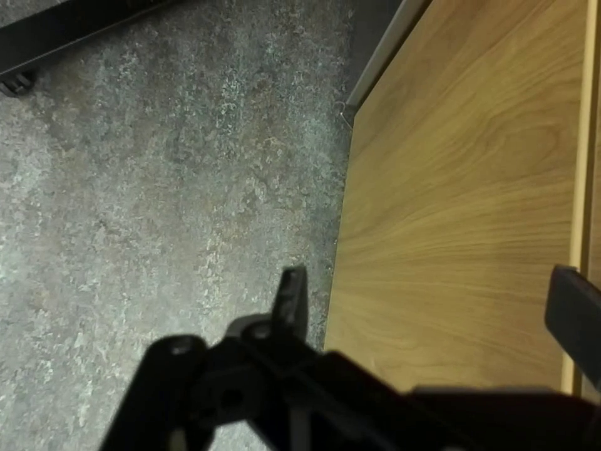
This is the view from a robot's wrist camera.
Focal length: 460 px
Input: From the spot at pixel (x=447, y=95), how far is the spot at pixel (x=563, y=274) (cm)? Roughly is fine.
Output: 27 centimeters or so.
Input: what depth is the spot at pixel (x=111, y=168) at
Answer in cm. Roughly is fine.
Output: It's about 83 centimeters away.
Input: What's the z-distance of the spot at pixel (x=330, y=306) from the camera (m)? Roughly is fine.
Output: Estimated at 0.73 meters.
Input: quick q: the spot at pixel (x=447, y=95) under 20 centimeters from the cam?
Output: no
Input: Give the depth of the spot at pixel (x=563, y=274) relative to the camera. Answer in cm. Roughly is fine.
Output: I'd estimate 14 centimeters.
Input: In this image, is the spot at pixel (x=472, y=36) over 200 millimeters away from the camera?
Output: yes
